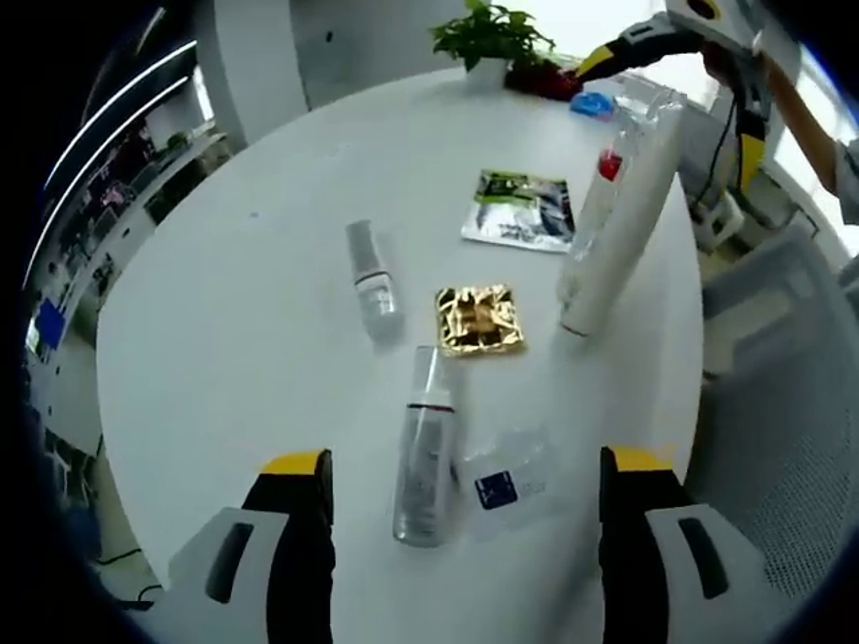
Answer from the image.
> Judging sizes from this photo as if everything were the same distance away, would you overestimate or underestimate the size of the gold foil packet @ 478,322 relative to the slim white-labelled bottle @ 424,482?
underestimate
> If pixel size alone were used to judge real size, would that method overestimate or underestimate the slim white-labelled bottle @ 424,482 relative to the gold foil packet @ 478,322?
overestimate
